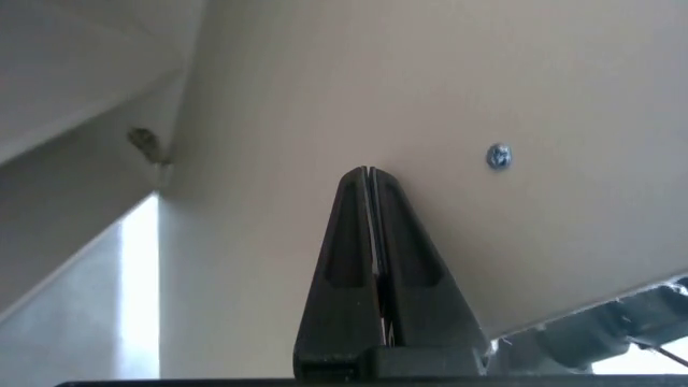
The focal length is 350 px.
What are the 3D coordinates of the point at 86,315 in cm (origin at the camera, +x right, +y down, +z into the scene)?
(-40.9, 18.7, 55.5)

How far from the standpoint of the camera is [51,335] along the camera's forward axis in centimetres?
52.0

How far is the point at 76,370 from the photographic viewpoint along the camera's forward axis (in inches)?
20.40

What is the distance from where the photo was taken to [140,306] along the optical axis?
60.3 cm

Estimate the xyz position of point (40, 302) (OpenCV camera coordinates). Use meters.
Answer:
(-0.465, 0.160, 0.534)

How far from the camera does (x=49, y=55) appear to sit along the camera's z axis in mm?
334

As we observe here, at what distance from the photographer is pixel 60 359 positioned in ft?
1.681

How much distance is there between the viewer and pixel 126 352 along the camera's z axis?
0.565 metres

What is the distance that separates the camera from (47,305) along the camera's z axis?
53.7cm

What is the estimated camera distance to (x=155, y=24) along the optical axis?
0.396 metres

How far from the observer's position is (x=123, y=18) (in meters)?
0.389

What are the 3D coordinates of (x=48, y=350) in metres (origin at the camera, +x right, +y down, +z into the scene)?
(-0.431, 0.223, 0.510)
